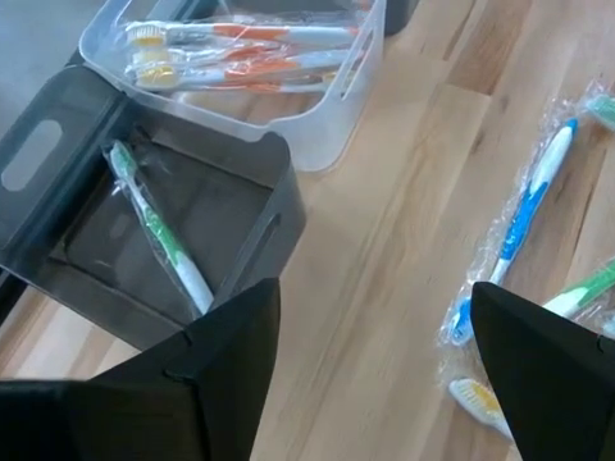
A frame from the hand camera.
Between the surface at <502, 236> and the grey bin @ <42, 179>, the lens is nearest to the surface at <502, 236>.
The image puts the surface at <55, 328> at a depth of 32.2 centimetres.
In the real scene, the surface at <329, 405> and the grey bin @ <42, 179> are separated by 26.0 centimetres, point to point.
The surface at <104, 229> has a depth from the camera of 34.0 centimetres.
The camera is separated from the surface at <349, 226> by 29.9 centimetres.
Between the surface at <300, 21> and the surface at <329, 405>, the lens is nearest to the surface at <329, 405>.
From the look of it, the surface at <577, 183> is 27.1 centimetres from the camera.
